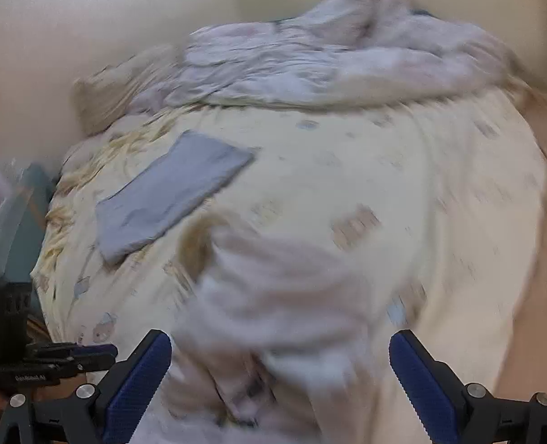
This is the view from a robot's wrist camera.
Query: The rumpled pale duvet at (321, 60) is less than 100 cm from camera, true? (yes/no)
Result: yes
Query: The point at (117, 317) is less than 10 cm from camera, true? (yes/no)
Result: no
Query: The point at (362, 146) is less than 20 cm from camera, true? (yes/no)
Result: no
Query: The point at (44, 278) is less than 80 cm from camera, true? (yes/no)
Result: yes
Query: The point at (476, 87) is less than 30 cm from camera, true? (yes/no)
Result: no
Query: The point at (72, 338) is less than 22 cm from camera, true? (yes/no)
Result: no
